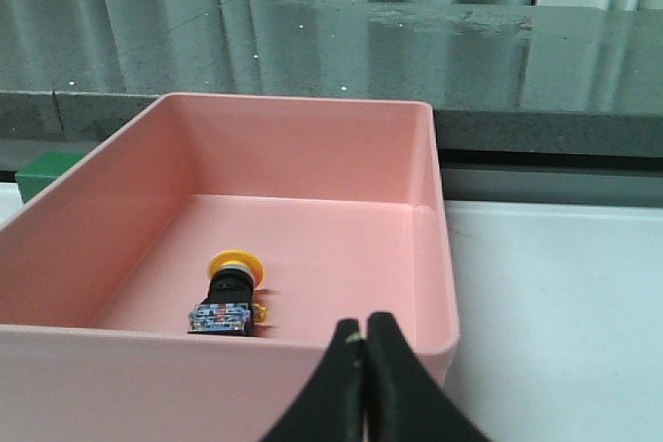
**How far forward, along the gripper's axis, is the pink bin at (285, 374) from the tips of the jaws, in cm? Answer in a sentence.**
Along the tool axis, the pink bin at (285, 374) sits beyond the tool tip by 9.7 centimeters.

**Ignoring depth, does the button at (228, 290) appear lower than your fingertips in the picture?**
No.

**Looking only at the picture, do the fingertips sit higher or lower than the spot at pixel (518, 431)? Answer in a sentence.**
The fingertips are higher in the picture.

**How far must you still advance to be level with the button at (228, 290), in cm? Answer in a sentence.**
Ignoring sideways offset, the button at (228, 290) is ahead of the fingertips along the gripper's pointing direction by 22.7 centimeters.

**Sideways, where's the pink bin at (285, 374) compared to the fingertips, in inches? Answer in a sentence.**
Measured left/right from the fingertips, the pink bin at (285, 374) sits 1.4 inches to the left.

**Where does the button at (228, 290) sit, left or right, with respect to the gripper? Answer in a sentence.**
To grasp the button at (228, 290), the jaws have to slide left.

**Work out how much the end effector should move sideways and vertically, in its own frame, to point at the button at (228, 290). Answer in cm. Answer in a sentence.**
In gripper coordinates, pointing the fingers straight at the button at (228, 290) calls for a shift of 9.0 centimeters to the left and 11.0 centimeters down.

